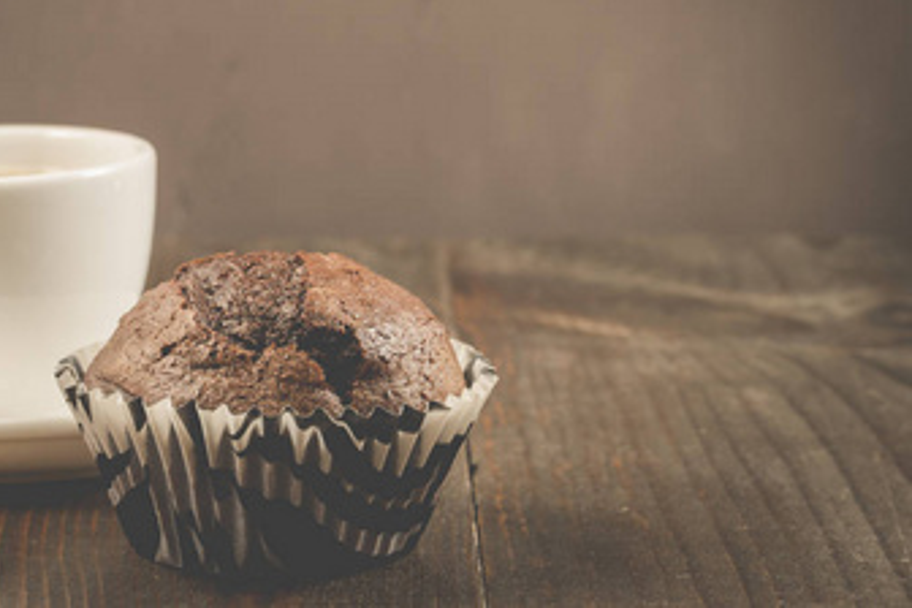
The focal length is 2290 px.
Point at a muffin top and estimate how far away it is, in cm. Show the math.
Position in the image: (280, 340)
Edges: (115, 335), (449, 343)
Apparent size = sqrt((449 - 115)^2 + (343 - 335)^2) = 334 px
Real size ≈ 6.1 cm
Depth = focal length * real size / apparent size = 2290 * 6.1 / 334 = 41.8 cm
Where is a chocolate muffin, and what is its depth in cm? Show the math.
Position in the image: (278, 416)
Edges: (77, 422), (484, 400)
Apparent size = sqrt((484 - 77)^2 + (422 - 400)^2) = 408 px
Real size ≈ 7.3 cm
Depth = focal length * real size / apparent size = 2290 * 7.3 / 408 = 41.0 cm
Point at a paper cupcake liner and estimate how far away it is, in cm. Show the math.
Position in the image: (272, 476)
Edges: (104, 476), (441, 476)
Apparent size = 441 - 104 = 337 px
Real size ≈ 6.0 cm
Depth = focal length * real size / apparent size = 2290 * 6.0 / 337 = 40.8 cm
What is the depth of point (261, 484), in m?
0.401
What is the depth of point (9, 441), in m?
0.437
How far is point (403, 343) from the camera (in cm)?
41.7
